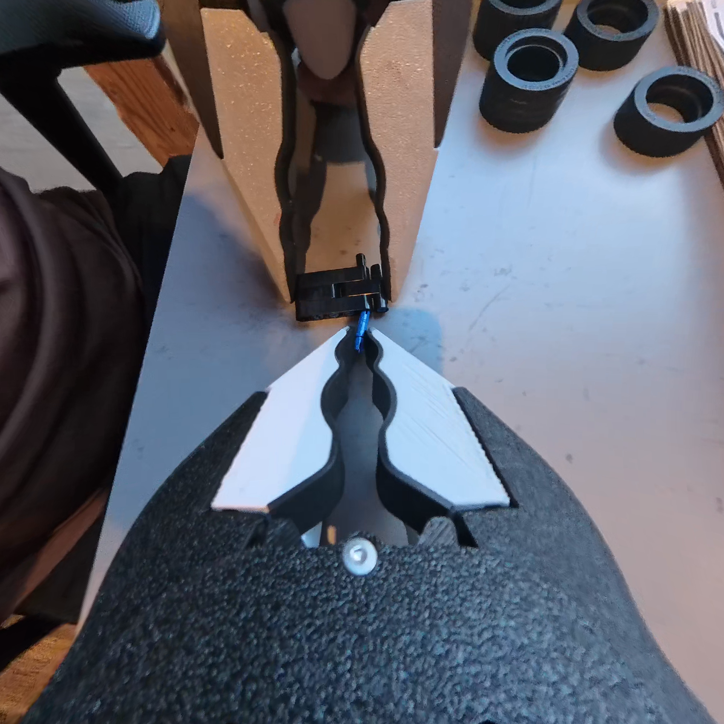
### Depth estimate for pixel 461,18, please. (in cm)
9.8 cm

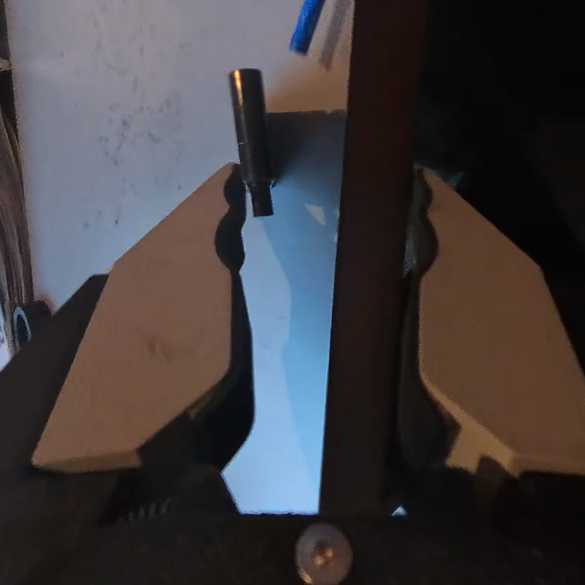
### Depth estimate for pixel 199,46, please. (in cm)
15.9 cm

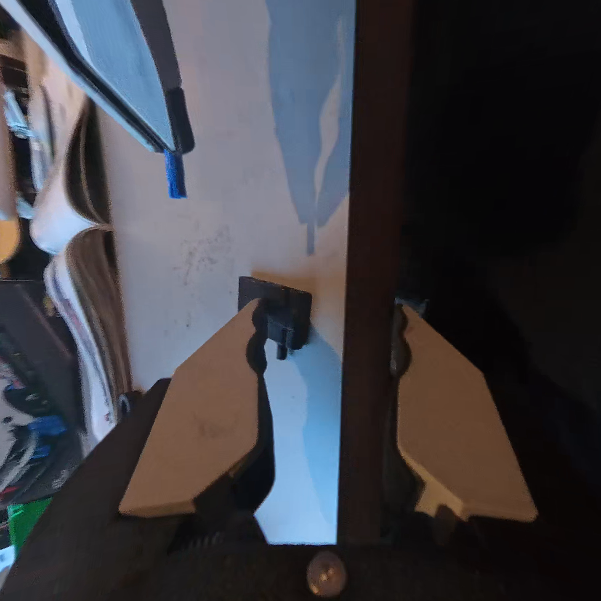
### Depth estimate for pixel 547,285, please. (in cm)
14.9 cm

